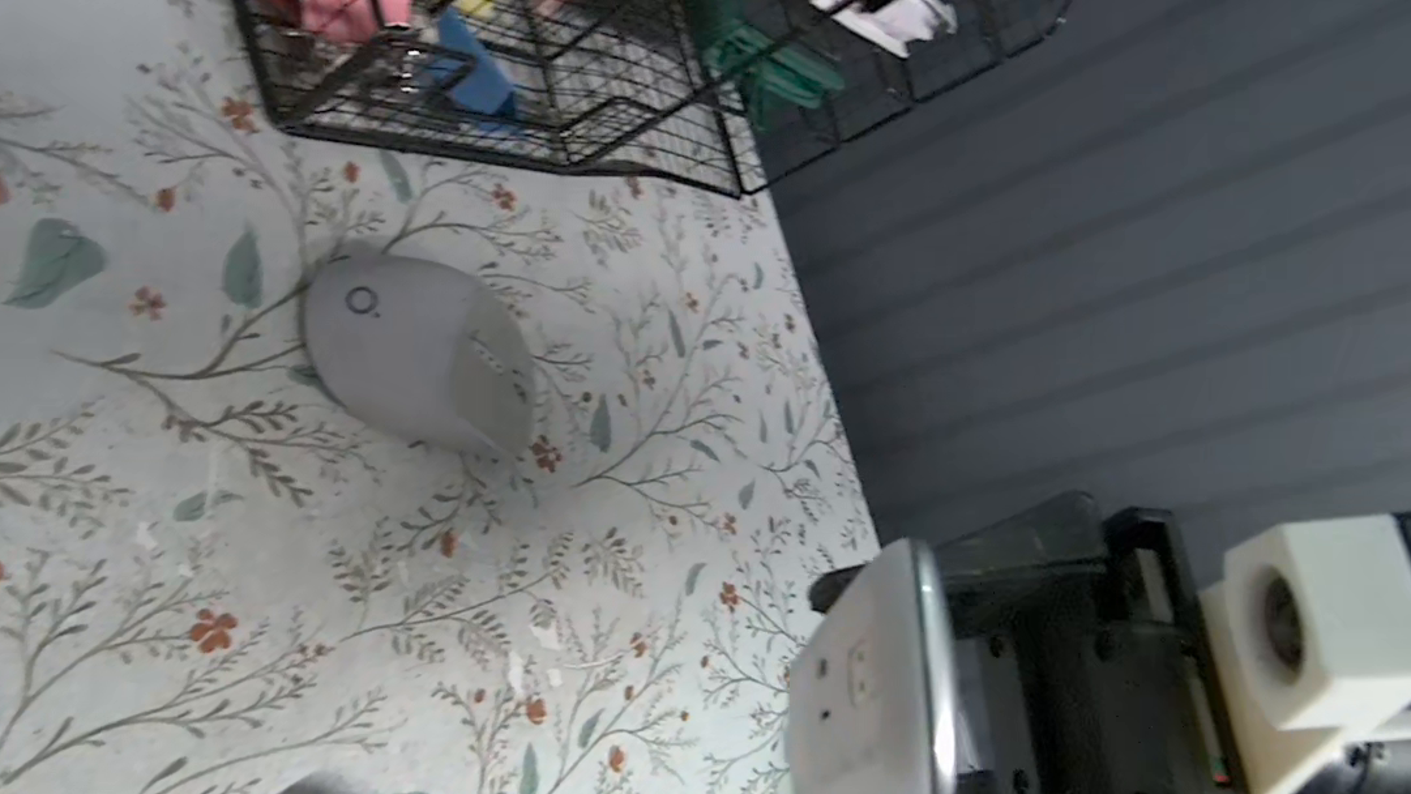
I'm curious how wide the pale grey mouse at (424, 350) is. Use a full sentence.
For the pale grey mouse at (424, 350), the width is 6.6 cm.

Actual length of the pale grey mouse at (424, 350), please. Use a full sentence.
At its longest, the pale grey mouse at (424, 350) measures roughly 9.5 cm.

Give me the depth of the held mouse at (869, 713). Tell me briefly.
The depth at the held mouse at (869, 713) is 19.9 cm.

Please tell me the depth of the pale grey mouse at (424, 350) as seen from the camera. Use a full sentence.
From the lens, the pale grey mouse at (424, 350) is about 33.7 cm away.

